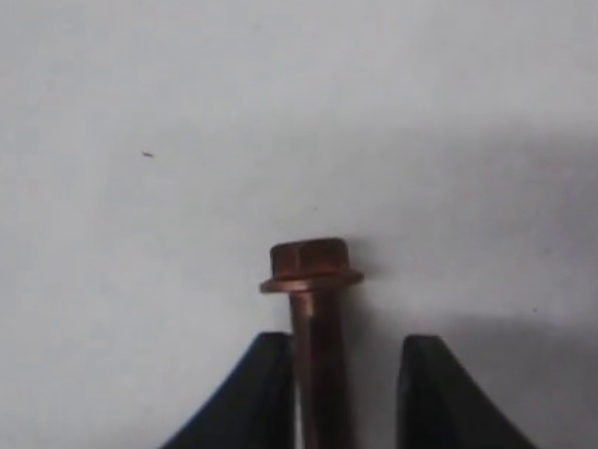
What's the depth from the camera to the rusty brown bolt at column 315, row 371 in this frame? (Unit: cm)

14.1 cm

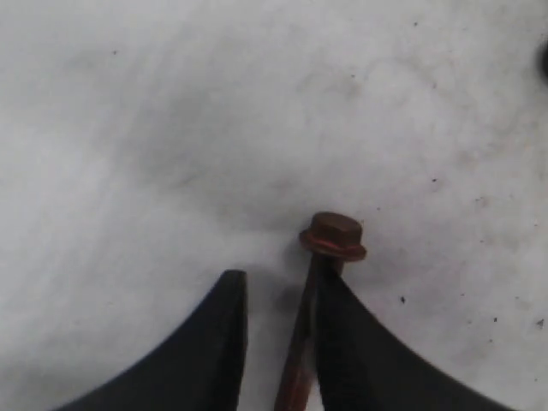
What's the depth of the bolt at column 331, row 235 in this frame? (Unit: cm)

12.2 cm

